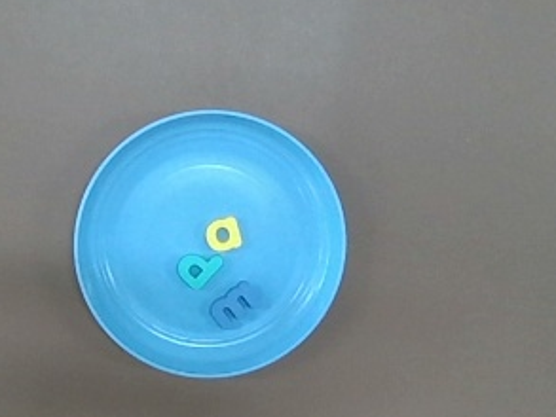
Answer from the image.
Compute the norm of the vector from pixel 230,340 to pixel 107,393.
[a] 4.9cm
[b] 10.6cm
[b]
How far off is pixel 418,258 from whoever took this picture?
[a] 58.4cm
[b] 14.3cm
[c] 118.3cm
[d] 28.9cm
[a]
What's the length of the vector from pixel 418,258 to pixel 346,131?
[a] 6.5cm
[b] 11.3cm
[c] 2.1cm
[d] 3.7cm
[b]
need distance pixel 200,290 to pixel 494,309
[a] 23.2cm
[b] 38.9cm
[a]
